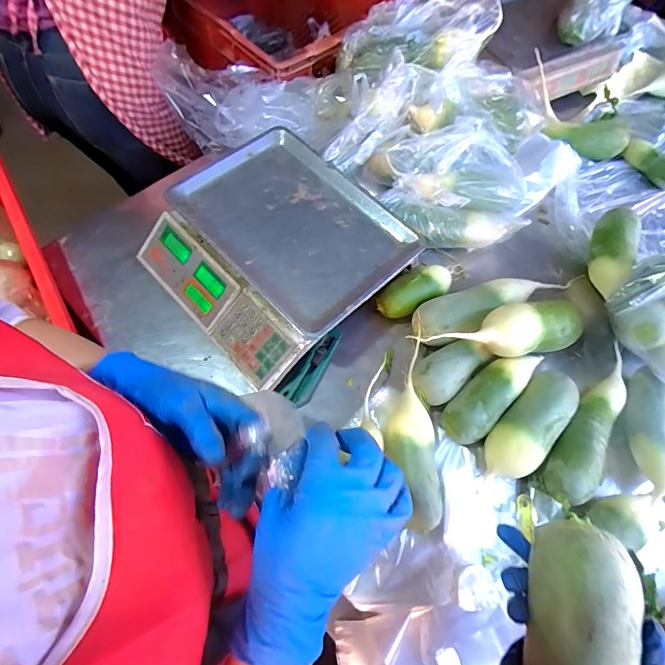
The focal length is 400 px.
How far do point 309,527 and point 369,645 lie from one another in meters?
0.322

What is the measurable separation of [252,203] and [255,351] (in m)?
0.236

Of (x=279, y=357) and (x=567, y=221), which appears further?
(x=567, y=221)

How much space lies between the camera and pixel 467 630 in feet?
1.524

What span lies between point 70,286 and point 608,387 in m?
0.844

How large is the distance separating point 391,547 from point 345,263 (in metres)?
0.386

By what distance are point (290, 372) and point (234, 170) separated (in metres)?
0.341

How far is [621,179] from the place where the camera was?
31.52 inches

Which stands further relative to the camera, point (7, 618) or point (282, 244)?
point (282, 244)

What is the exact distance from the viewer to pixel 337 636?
472 millimetres

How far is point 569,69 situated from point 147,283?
95.0 centimetres

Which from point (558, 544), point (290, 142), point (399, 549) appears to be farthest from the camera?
point (290, 142)

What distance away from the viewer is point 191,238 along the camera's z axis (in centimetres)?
60.7

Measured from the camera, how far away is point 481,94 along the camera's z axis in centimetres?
67.4

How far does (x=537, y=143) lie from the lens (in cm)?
79.7

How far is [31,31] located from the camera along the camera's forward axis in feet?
2.174

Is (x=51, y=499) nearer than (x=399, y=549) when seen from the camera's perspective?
Yes

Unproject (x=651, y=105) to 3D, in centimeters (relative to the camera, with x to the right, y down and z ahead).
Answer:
(70.9, -50.4, 89.7)

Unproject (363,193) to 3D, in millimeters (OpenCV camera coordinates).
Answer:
(50, -222, 648)

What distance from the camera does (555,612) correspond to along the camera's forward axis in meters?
0.290

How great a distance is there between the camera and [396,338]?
0.650 m

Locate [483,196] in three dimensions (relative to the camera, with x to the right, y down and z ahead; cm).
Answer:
(25.3, -22.8, 67.7)

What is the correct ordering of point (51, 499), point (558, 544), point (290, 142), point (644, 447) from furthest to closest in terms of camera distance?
point (290, 142)
point (644, 447)
point (558, 544)
point (51, 499)
